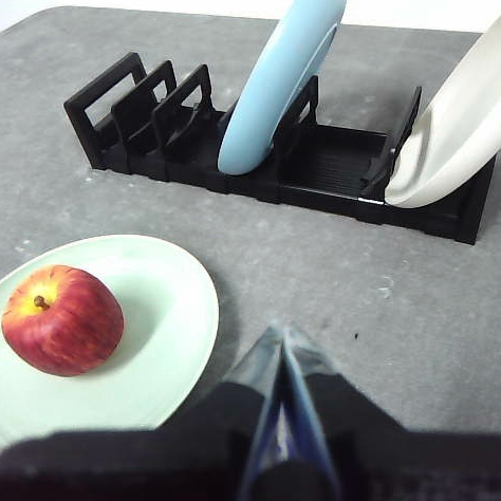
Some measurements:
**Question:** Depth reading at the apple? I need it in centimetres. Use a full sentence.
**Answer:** The distance between the lens and the apple is 29.9 centimeters.

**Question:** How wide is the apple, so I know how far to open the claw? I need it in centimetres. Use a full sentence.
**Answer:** The apple measures 7.5 centimeters across.

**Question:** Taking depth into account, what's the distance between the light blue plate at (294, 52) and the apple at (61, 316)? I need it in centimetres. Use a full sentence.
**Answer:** Between the light blue plate at (294, 52) and the apple at (61, 316), the distance is 23.2 centimeters.

